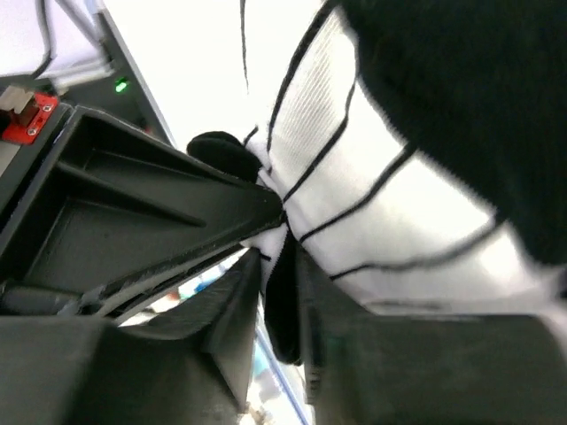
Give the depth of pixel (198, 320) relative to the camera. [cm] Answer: Its depth is about 7.5 cm.
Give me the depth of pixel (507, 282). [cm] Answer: The depth is 6.5 cm.
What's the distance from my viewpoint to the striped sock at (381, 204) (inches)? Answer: Approximately 3.6 in.
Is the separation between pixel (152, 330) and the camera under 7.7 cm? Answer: Yes
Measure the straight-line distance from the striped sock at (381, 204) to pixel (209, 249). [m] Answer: Around 0.064 m.
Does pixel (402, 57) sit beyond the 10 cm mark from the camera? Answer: No
